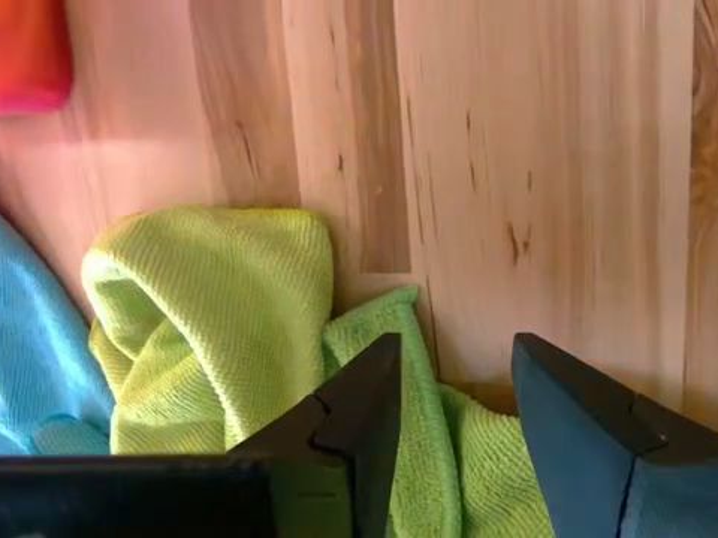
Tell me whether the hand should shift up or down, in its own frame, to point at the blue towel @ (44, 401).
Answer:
down
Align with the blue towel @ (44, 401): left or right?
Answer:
left
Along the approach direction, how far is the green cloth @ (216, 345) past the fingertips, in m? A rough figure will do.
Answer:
about 0.04 m
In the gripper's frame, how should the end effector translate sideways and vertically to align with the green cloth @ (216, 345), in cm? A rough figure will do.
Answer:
8 cm left, 2 cm down
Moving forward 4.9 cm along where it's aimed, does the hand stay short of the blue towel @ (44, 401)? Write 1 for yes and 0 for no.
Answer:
1
